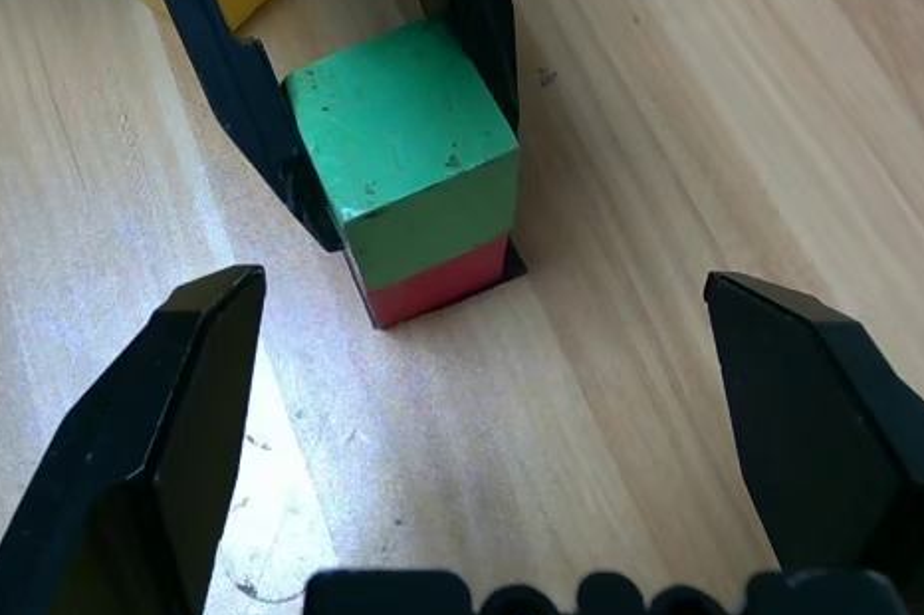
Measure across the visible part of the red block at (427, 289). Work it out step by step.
Physical size ~ 4.2 cm
Endpoints: (371, 313), (505, 258)
Size in the image = sqrt((505 - 371)**2 + (313 - 258)**2) = 145 px
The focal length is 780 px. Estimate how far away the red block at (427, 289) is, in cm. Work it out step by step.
Depth = focal length * physical size / size in the image = 780 * 4.2 / 145 = 22.6 cm
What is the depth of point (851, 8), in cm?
27.1
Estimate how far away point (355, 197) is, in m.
0.17
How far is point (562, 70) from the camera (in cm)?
27.0
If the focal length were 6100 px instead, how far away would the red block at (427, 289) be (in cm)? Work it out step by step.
Depth = focal length * physical size / size in the image = 6100 * 4.2 / 145 = 176.7 cm
